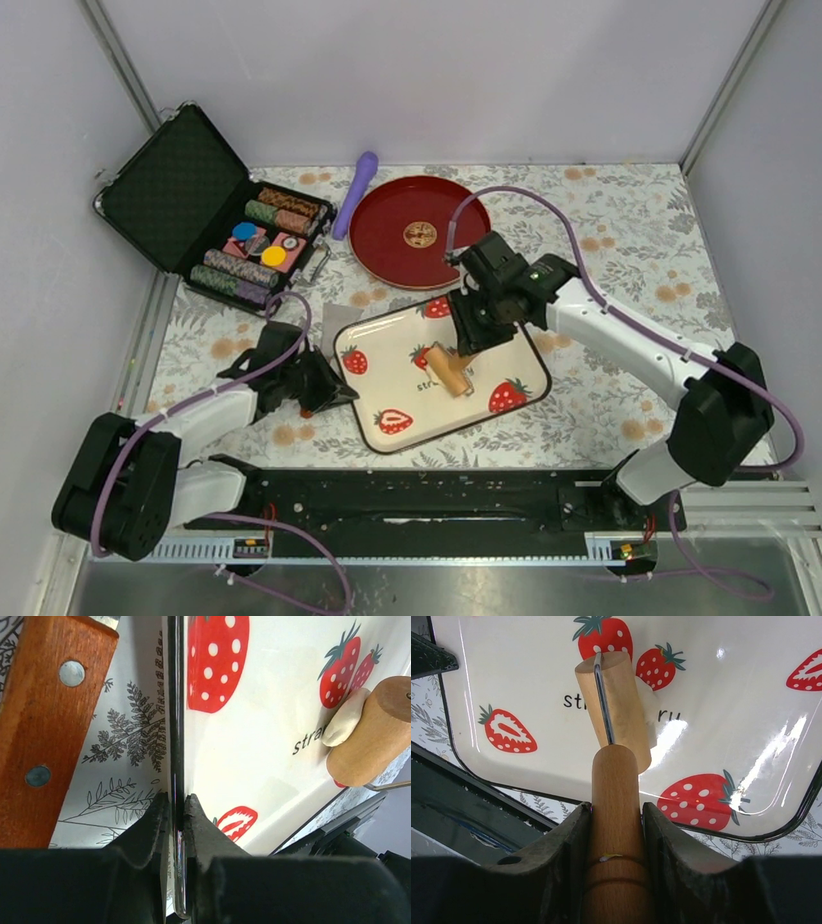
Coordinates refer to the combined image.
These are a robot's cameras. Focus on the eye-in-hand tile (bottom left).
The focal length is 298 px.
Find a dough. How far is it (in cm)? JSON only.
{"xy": [345, 717], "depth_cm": 21.2}
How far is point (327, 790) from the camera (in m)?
0.323
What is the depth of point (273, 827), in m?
0.271
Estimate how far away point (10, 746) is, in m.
0.075
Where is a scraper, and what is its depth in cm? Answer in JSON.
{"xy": [34, 725], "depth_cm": 7.7}
